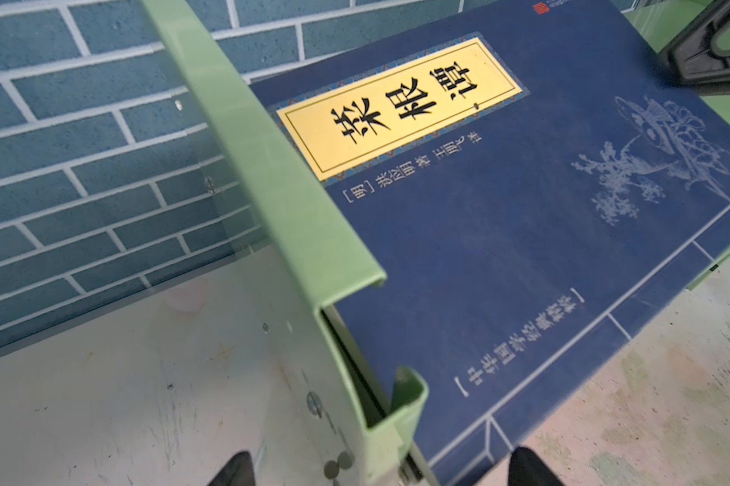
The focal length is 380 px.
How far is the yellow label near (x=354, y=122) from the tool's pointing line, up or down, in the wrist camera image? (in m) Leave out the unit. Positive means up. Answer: 0.065
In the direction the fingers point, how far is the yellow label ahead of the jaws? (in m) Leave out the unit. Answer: 0.075
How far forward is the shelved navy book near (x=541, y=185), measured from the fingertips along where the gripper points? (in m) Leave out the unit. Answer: 0.065
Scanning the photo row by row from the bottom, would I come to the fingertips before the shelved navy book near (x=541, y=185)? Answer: yes
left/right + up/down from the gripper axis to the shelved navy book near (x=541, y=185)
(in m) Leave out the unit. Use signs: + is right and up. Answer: 0.058, 0.047
